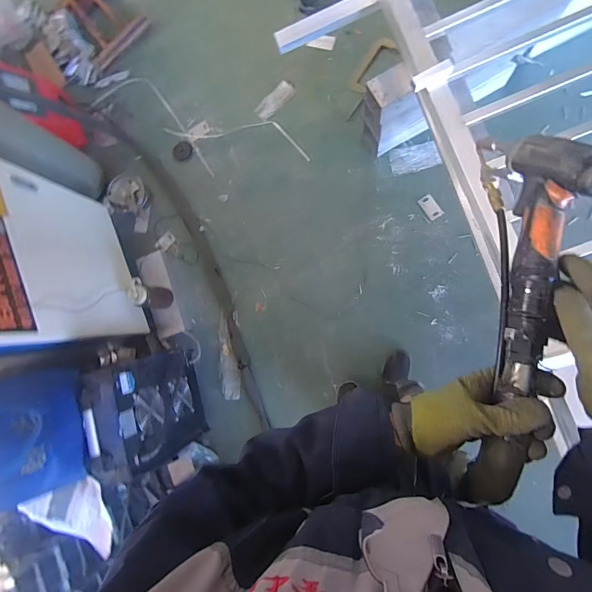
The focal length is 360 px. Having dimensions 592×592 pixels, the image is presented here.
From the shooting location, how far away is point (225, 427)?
136.7 centimetres

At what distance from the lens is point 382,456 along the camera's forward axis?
38.1cm

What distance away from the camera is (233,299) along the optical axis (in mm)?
1389

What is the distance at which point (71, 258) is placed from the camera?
1.055 meters

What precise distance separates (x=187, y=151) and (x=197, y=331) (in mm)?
709

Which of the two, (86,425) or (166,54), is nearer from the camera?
(86,425)

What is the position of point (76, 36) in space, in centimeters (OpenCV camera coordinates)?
(-87.5, -103.5, 142.6)

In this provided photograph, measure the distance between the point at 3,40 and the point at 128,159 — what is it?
2.273ft

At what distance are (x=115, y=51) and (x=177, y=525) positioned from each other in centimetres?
175.3

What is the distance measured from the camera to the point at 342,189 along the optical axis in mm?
1362

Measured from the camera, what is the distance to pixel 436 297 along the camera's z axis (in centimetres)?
130.1

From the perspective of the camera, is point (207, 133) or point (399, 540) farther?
point (207, 133)

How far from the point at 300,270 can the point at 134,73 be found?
1.061 m

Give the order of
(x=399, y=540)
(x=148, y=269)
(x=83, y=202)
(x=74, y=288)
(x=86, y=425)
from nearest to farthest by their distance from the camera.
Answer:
(x=399, y=540) → (x=86, y=425) → (x=74, y=288) → (x=83, y=202) → (x=148, y=269)

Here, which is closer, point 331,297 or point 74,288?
point 74,288

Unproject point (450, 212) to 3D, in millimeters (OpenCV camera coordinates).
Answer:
(561, -302, 1299)

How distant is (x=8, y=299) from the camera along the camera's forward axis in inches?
32.17

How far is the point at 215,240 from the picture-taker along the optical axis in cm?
141.5

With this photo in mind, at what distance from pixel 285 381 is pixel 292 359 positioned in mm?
86

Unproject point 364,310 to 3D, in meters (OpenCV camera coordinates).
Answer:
(0.259, 0.054, 1.347)

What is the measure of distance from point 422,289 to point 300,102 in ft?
2.798

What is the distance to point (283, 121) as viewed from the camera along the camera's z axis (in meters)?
1.387

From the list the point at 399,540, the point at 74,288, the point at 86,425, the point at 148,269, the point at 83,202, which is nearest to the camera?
the point at 399,540
